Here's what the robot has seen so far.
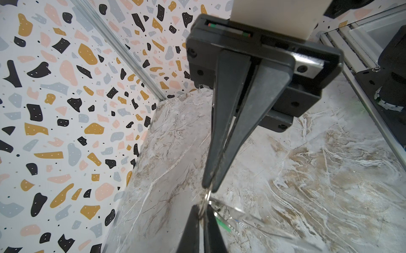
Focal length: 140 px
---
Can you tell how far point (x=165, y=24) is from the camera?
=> Approx. 538 mm
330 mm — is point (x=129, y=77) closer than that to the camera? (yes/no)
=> No
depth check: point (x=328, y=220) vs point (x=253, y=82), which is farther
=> Point (x=328, y=220)
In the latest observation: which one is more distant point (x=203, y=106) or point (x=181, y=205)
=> Point (x=203, y=106)
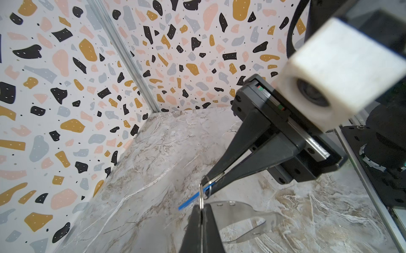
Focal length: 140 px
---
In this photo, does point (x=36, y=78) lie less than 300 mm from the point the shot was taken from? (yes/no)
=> No
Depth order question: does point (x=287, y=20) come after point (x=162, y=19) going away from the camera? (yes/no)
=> No
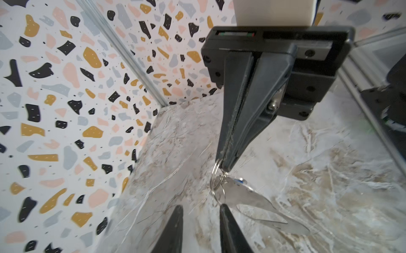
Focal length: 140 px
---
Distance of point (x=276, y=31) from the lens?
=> Approx. 101 mm
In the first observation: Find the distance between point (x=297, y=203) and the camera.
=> Approx. 293 mm
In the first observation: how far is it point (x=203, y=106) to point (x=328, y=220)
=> Approx. 472 mm
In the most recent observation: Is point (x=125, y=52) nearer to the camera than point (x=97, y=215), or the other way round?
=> Point (x=97, y=215)
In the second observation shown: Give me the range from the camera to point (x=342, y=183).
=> Approx. 309 mm
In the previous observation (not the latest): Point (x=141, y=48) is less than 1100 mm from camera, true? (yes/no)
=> Yes
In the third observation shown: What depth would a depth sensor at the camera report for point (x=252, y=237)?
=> Approx. 294 mm
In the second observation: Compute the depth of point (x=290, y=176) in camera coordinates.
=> Approx. 146 mm
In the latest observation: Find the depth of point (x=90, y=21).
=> Approx. 524 mm
